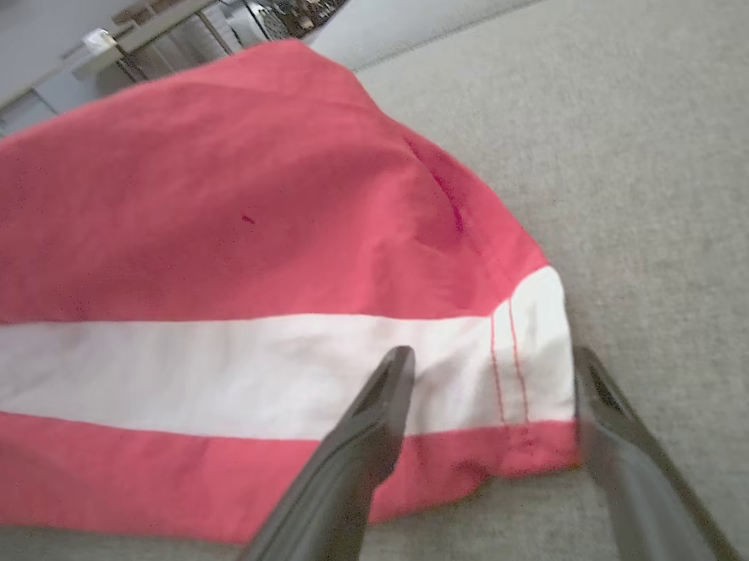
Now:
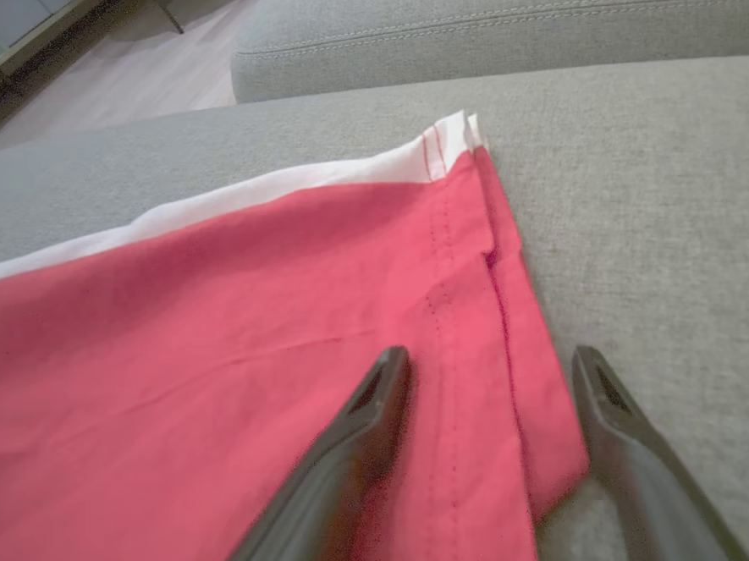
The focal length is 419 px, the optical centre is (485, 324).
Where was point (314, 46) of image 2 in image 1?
[363, 56]
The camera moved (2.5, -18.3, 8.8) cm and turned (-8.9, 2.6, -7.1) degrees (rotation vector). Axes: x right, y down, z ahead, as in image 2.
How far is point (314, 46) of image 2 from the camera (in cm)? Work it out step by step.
In image 1: (363, 56)
Lens distortion: small
With the camera's turn undone = (363, 56) rotated by (8.9, -2.6, 7.1) degrees = (368, -69)
Parallax in y = -69 − 46 = -115 px
Pixels from centre = -69 − 324 = -393 px
Depth = (focal length × move down − pixels from centre × move ahead) ÷ parallax = (419 × (-18.3) − (-393) × 8.8) ÷ (-115) = (-7667.7 − (-3458.4)) ÷ (-115) = -4209.3 ÷ (-115) = 36.6 cm
